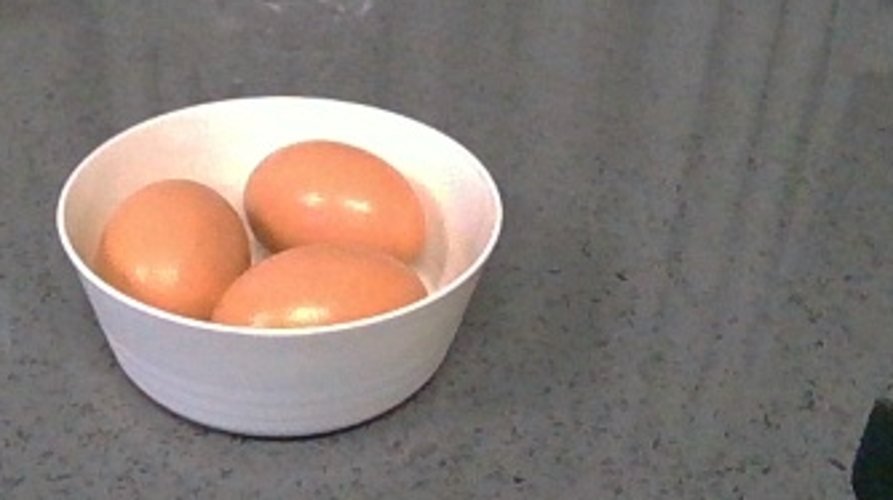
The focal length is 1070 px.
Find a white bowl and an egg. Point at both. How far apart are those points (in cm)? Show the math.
White bowl: at (249, 381), depth ≈ 25.1 cm
Egg: at (322, 284), depth ≈ 26.0 cm
Difference in the image plane ≈ 2.8 cm
Depth difference = 26.0 − 25.1 = 0.9 cm
Straight-line distance = √(difference in the image plane² + depth difference²) = √(2.8² + 0.9²) = 2.9 cm
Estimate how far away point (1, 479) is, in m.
0.261
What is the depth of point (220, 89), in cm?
45.9
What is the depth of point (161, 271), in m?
0.275
